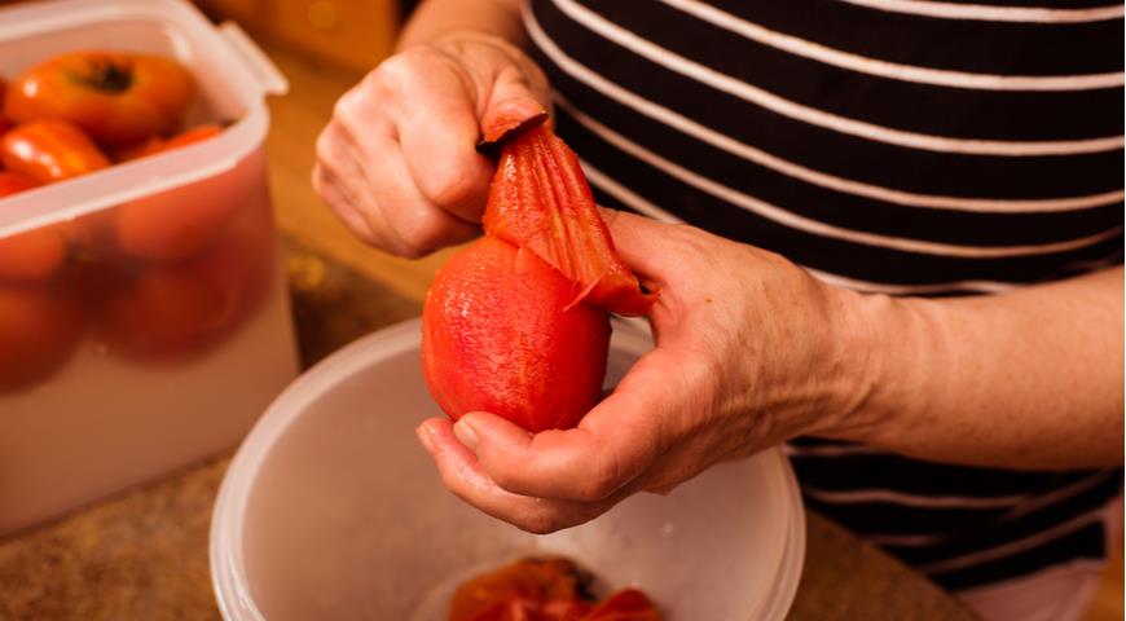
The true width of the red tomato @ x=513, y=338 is 6.5 centimeters.
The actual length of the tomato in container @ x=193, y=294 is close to 8.1 centimeters.
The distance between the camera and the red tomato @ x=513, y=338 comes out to 49.4 centimeters.
